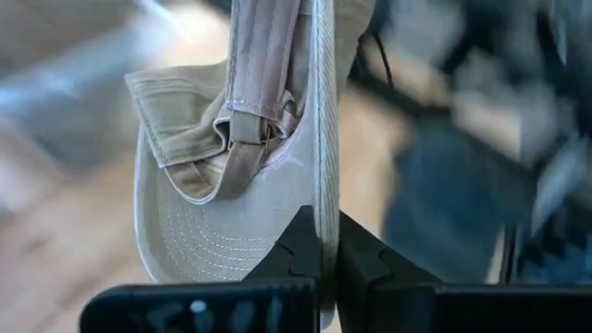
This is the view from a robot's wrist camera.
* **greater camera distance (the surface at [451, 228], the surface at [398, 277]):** the surface at [451, 228]
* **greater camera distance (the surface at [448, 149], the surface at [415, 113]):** the surface at [415, 113]
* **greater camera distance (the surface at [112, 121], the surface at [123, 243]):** the surface at [112, 121]
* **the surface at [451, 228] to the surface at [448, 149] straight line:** 11.6 centimeters
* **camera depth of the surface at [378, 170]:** 50.4 centimeters
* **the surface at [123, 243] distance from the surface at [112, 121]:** 18.6 centimeters
